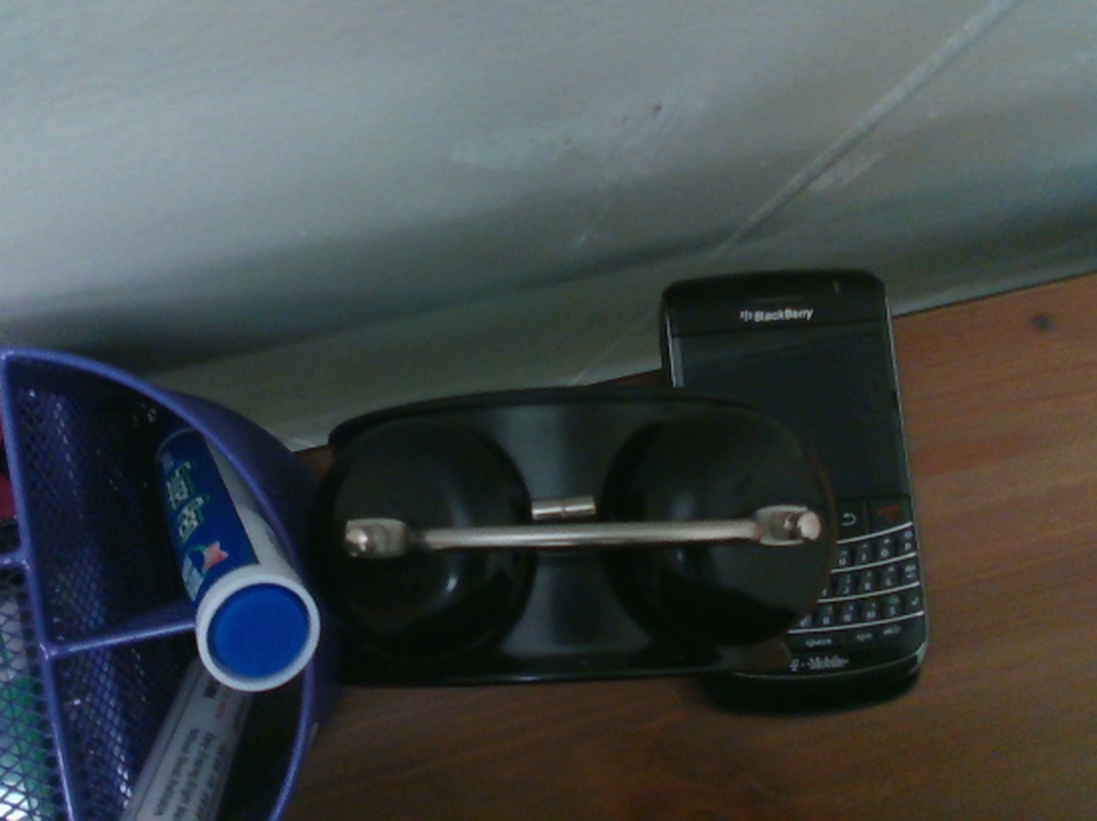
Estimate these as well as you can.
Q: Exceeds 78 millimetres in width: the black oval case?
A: No.
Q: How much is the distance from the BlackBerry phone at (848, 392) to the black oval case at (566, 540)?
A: Approximately 138 millimetres.
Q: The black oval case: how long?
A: Approximately 90 millimetres.
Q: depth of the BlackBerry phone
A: Approximately 304 millimetres.
